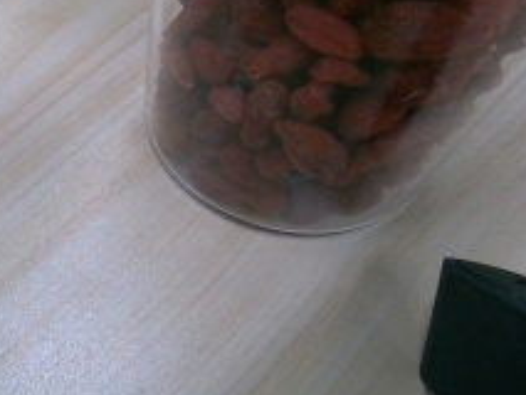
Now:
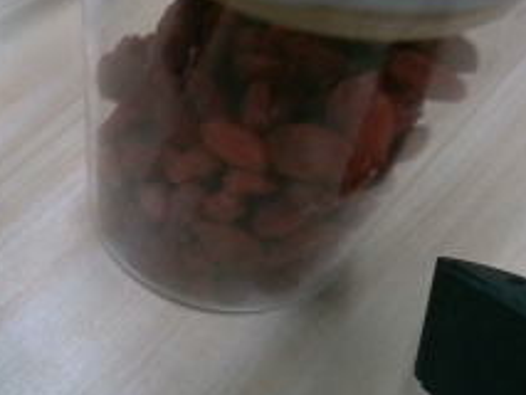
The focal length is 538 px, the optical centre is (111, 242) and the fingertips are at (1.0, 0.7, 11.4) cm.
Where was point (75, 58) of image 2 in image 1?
out of view
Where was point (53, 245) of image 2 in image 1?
[110, 166]
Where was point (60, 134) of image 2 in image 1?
[114, 55]
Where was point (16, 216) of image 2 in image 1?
[70, 137]
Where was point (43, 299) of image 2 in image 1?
[100, 221]
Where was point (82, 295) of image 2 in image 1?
[141, 217]
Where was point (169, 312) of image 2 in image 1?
[234, 234]
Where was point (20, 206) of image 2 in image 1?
[75, 127]
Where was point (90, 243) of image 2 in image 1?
[148, 164]
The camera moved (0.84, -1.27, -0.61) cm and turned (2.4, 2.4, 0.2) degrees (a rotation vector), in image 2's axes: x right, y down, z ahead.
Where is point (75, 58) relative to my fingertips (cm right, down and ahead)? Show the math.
In image 1: out of view, so can't triangulate
Depth ≈ 16.0 cm
Right of the camera = (x - centre x) * depth / focal length = (75 - 111) * 16.0 / 538 = -1.1 cm
Down from the camera = (y - centre y) * depth / focal length = (58 - 242) * 16.0 / 538 = -5.5 cm
Offset = (right, down, depth) - fingertips = (-1.1, -5.5, 16.0) - (1.0, 0.7, 11.4) = (-2.1, -6.2, 4.6) cm
Between the fingers? no
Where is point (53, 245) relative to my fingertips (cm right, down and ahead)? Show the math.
In image 1: (110, 166)
Lens distortion: small
Without the rotation = (110, 166) rotated by (-2.4, -2.4, -0.2) degrees = (87, 189)
Disparity in y = 189 - 245 = -56 px
Pixels from centre = 189 - 242 = -53 px
Depth = (focal length * move down - pixels from centre * move ahead) / disparity = (538 * (-1.27) - (-53) * (-0.61)) / (-56) = (-683.26 - 32.33) / (-56) = -715.59 / (-56) = 12.8 cm
Right of the camera = (x - centre x) * depth / focal length = (53 - 111) * 12.8 / 538 = -1.4 cm
Down from the camera = (y - centre y) * depth / focal length = (245 - 242) * 12.8 / 538 = 0.1 cm
Offset = (right, down, depth) - fingertips = (-1.4, 0.1, 12.8) - (1.0, 0.7, 11.4) = (-2.4, -0.6, 1.4) cm
Between the fingers? no
